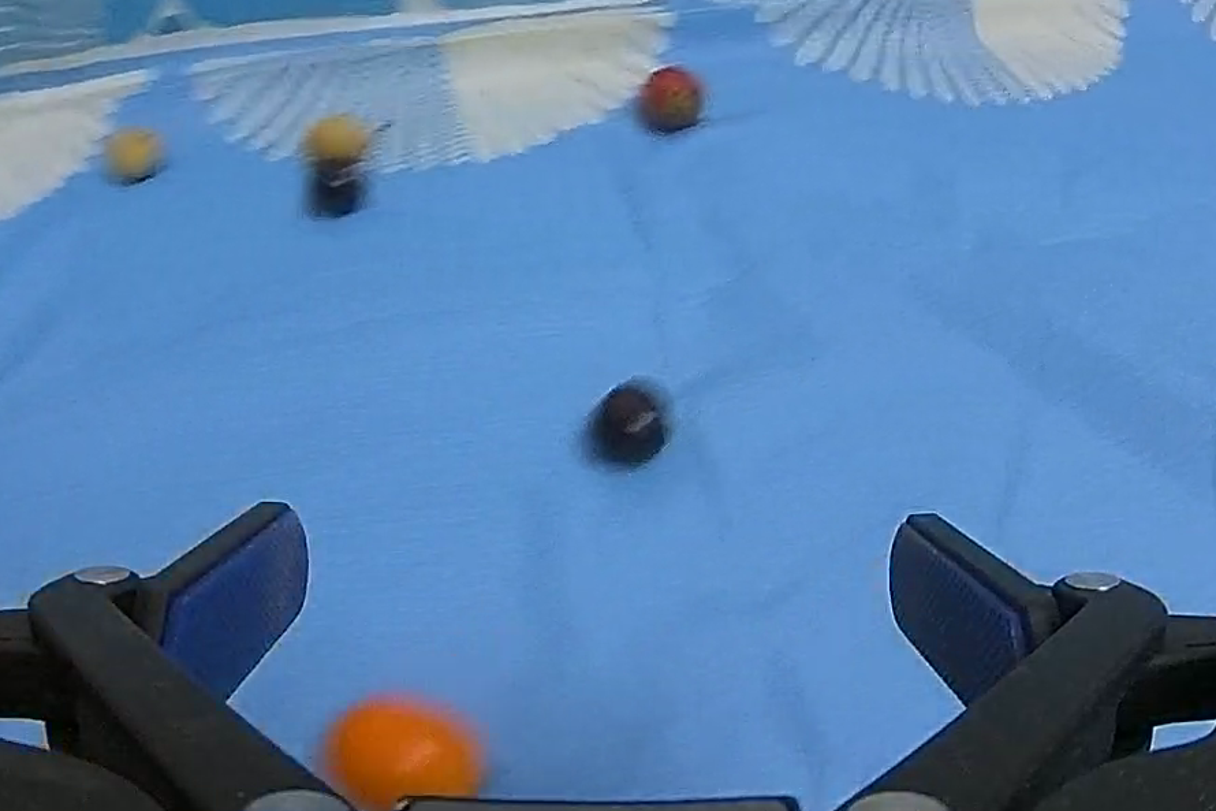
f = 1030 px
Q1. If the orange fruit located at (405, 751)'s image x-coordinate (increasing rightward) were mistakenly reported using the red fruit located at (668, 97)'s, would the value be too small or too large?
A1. too large

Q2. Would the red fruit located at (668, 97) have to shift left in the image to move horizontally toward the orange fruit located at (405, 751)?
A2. yes

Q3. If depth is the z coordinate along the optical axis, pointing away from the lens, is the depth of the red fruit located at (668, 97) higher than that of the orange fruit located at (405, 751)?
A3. yes

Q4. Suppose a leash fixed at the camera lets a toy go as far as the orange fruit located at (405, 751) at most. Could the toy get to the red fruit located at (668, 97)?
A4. no

